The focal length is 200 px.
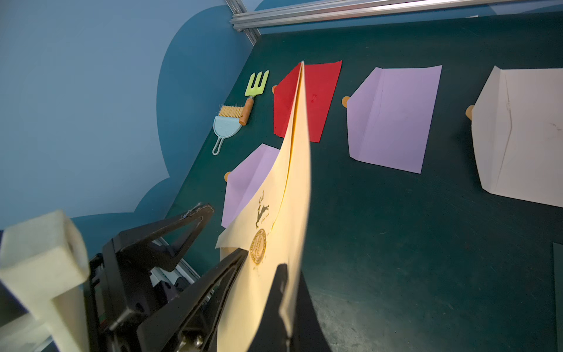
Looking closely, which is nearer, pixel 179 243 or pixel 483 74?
pixel 179 243

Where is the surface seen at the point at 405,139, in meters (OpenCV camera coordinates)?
(0.241, -0.045, 0.386)

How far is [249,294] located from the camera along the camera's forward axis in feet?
0.458

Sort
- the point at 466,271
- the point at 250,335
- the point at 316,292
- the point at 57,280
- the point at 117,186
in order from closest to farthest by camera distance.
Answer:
the point at 57,280 → the point at 250,335 → the point at 466,271 → the point at 316,292 → the point at 117,186

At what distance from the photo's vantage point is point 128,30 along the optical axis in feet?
1.503

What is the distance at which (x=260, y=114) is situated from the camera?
0.587 m

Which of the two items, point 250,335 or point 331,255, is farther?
point 331,255

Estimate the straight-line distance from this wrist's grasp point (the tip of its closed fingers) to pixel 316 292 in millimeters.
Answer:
319

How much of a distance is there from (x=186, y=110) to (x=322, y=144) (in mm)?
429

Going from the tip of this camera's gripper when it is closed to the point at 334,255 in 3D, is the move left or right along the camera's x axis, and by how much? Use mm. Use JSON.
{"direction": "right", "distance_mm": 98}

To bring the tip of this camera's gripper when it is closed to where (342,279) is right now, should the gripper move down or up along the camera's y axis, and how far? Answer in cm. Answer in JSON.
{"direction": "down", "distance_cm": 13.9}

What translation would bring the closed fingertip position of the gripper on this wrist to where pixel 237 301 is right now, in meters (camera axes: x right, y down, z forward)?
(-0.035, 0.046, 0.054)

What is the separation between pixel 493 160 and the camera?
317mm

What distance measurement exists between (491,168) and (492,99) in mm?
120

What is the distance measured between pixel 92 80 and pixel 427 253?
726 millimetres

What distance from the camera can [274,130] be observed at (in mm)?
538

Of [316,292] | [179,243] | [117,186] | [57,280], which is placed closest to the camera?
[57,280]

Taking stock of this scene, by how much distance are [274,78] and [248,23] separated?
0.204 m

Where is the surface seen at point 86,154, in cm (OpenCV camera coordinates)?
(-45.4, -2.2, 45.7)

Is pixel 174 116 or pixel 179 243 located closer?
pixel 179 243

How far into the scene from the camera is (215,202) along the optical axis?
1.782ft

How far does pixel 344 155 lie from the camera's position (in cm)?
42.9

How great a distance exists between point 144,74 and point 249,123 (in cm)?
28.7

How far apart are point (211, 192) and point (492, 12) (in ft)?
2.435

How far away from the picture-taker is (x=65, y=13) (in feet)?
1.243

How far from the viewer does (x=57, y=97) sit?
1.315 feet

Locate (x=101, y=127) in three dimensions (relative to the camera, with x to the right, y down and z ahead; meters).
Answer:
(-0.427, -0.081, 0.466)
